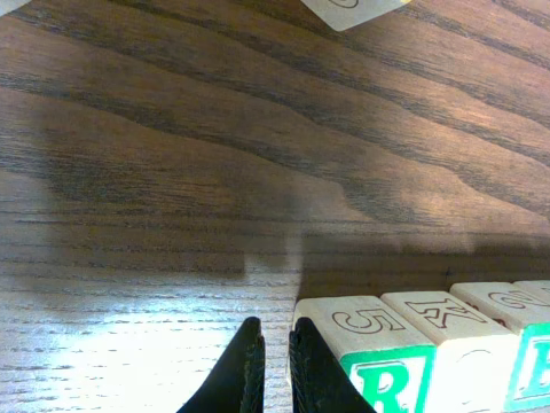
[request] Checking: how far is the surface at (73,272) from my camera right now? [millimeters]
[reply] 96mm
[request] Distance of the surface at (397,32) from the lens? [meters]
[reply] 0.109m
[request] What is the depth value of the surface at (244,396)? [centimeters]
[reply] 6.0cm
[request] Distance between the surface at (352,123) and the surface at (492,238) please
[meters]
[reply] 0.074m
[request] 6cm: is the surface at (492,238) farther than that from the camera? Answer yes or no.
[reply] Yes
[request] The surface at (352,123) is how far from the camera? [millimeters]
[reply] 111mm
